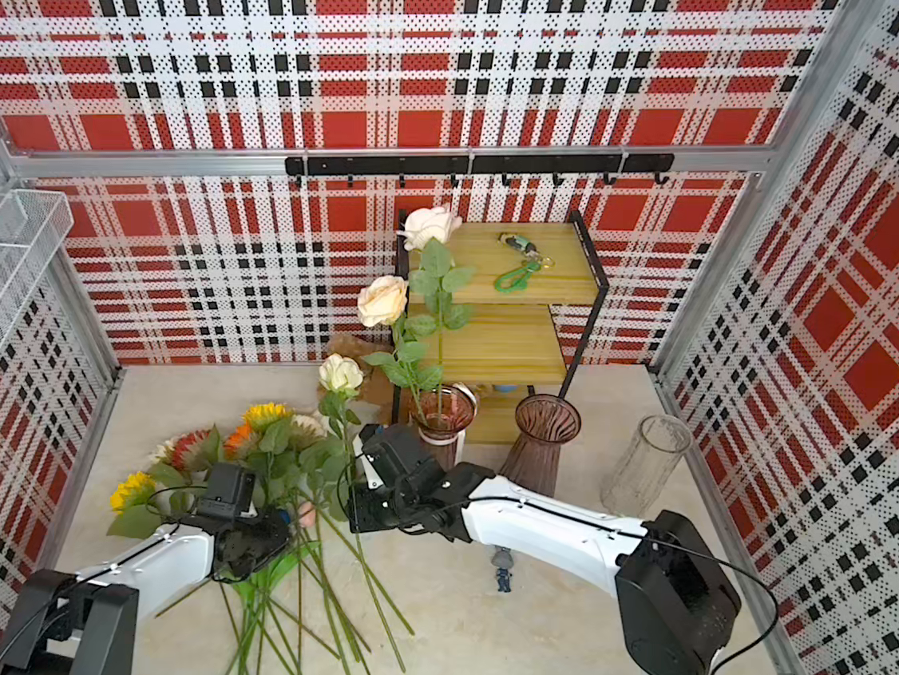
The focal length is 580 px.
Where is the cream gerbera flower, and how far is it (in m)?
(164, 450), 1.031 m
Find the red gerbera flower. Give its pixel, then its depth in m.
(189, 452), 0.988 m
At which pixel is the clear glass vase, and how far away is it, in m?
(658, 446), 0.867 m
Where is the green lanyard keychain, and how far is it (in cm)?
(513, 280), 87.4 cm
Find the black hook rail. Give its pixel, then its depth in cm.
(556, 166), 91.3 cm
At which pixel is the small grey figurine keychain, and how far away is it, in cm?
(503, 559), 94.8 cm
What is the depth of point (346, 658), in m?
0.859
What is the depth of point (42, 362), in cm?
105.5
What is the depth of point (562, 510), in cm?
56.7
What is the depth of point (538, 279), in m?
0.877
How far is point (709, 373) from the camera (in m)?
1.133
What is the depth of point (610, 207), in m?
1.005
